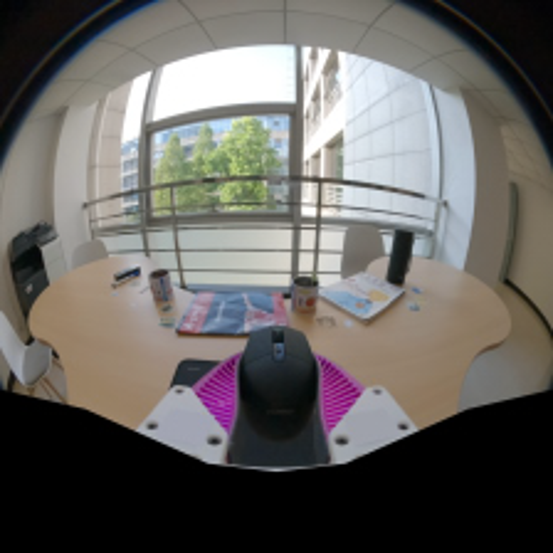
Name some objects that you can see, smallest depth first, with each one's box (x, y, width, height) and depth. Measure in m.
1. mug: [291, 276, 27, 38]; 0.548 m
2. blue and red magazine: [175, 291, 111, 45]; 0.562 m
3. mug: [148, 269, 25, 32]; 0.591 m
4. white book: [318, 272, 87, 49]; 0.645 m
5. black cylindrical bottle: [385, 230, 30, 54]; 0.691 m
6. white chair: [341, 222, 44, 57]; 1.437 m

